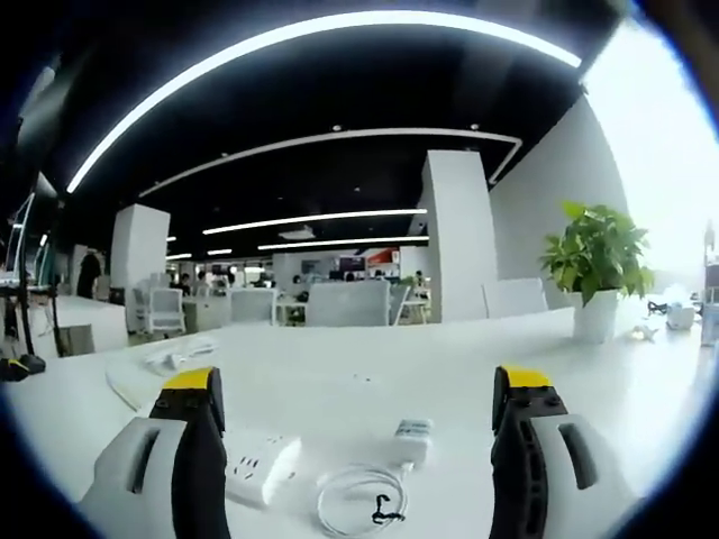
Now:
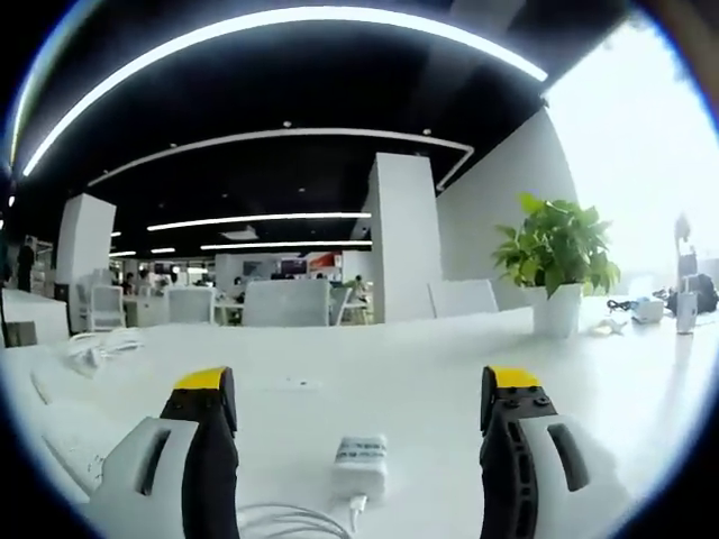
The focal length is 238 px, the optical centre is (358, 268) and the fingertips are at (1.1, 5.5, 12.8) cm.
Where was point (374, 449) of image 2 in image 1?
[422, 427]
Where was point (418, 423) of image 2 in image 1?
[460, 413]
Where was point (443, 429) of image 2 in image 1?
[478, 419]
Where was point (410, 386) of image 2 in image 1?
[456, 384]
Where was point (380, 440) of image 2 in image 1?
[427, 422]
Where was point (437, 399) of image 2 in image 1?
[477, 395]
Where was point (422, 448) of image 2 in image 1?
[460, 431]
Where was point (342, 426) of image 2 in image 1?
[399, 412]
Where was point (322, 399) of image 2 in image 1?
[381, 392]
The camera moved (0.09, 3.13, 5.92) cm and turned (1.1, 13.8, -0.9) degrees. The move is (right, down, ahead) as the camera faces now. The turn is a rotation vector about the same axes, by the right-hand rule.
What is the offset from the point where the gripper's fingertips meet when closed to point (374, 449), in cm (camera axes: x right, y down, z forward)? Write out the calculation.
Match in image 1: (422, 427)
Lens distortion: too large to triangulate
Estimated depth ≈ 13.7 cm
Right of the camera ≈ 1.2 cm
Down from the camera ≈ 13.2 cm
Offset = (right, down, depth) - fingertips = (1.2, 13.2, 13.7) - (1.1, 5.5, 12.8) = (0.1, 7.7, 0.9) cm
Between the fingers? no
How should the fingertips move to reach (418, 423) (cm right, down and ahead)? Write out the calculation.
Match in image 1: (460, 413)
Lens distortion: too large to triangulate
Estimated depth ≈ 21.2 cm
Right of the camera ≈ 6.5 cm
Down from the camera ≈ 16.8 cm
Offset = (right, down, depth) - fingertips = (6.5, 16.8, 21.2) - (1.1, 5.5, 12.8) = (5.4, 11.3, 8.4) cm
Between the fingers? no
